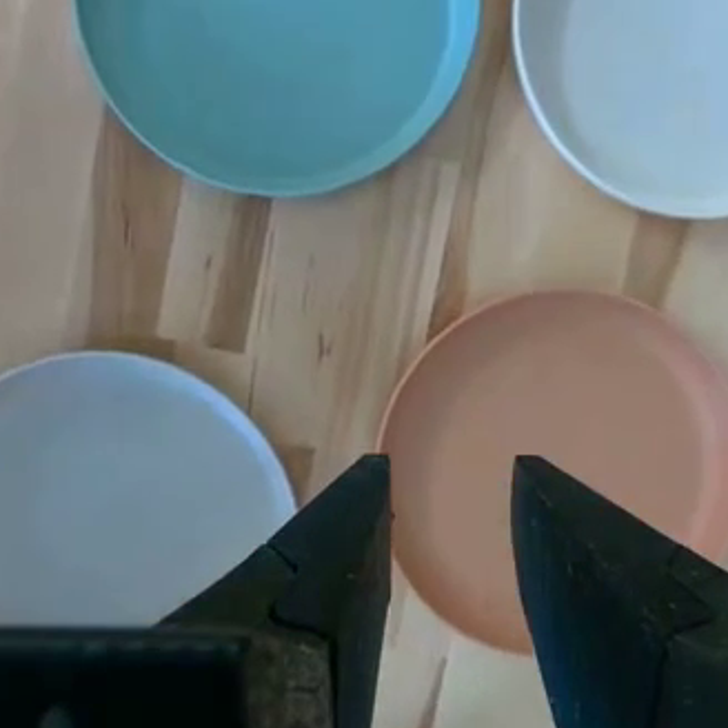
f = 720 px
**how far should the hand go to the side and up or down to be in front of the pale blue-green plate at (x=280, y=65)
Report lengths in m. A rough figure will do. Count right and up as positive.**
[-0.07, 0.07]

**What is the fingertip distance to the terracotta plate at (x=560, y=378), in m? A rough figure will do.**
0.27

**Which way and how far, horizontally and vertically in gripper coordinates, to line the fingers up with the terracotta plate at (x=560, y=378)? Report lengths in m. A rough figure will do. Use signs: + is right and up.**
[0.07, -0.08]

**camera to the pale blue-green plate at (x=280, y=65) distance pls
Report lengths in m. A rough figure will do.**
0.35

